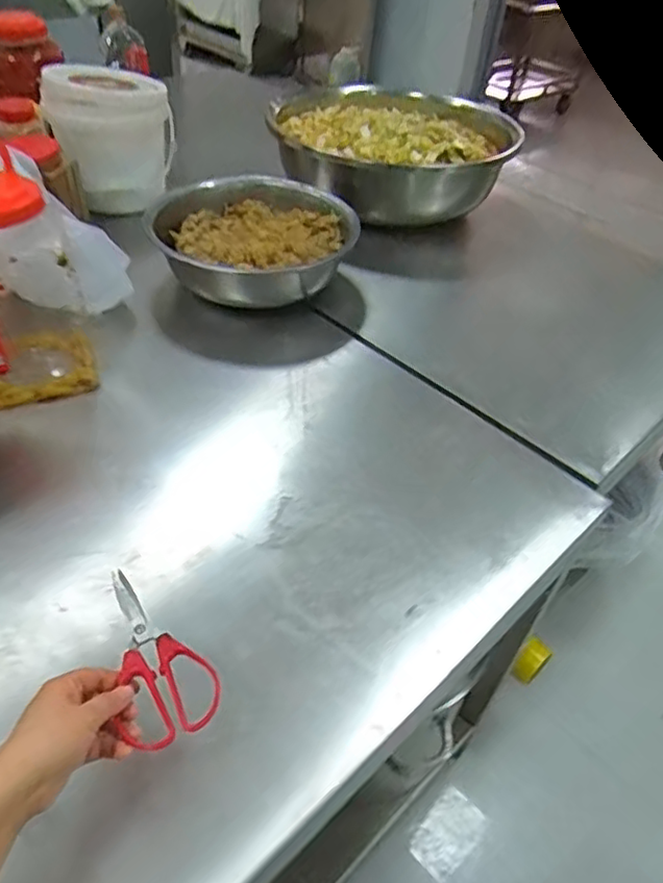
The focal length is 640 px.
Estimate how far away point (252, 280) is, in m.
1.040
